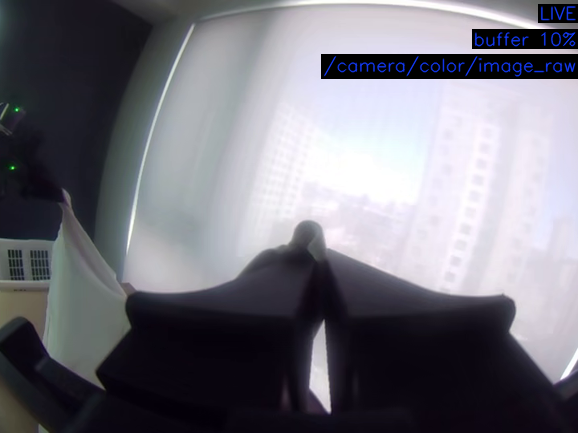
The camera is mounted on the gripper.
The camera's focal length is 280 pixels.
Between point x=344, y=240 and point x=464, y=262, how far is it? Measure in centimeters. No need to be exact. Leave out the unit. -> 33
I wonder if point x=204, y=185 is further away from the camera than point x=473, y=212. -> Yes
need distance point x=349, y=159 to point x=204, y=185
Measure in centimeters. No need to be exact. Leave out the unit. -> 56
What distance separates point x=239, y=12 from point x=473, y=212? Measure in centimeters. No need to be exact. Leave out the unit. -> 123
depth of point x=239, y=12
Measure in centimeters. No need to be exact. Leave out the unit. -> 99
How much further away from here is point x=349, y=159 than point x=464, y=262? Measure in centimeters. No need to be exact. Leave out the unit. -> 15
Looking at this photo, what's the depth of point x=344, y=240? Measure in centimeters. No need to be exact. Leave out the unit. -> 76
